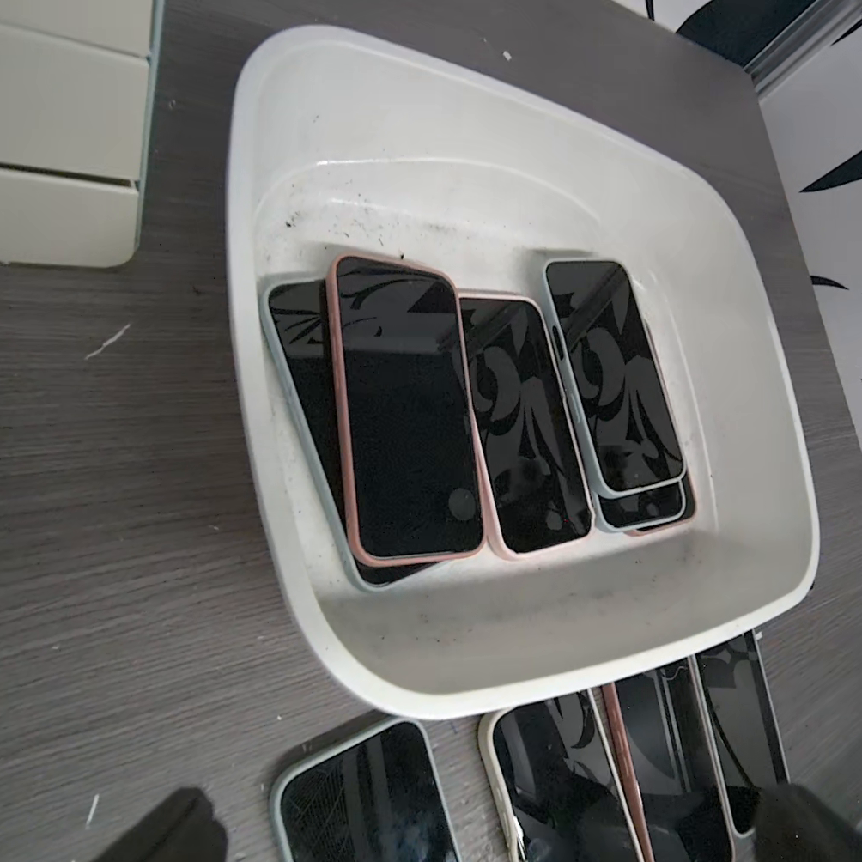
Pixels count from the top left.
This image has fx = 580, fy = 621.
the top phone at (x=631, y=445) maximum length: 14.7 centimeters.
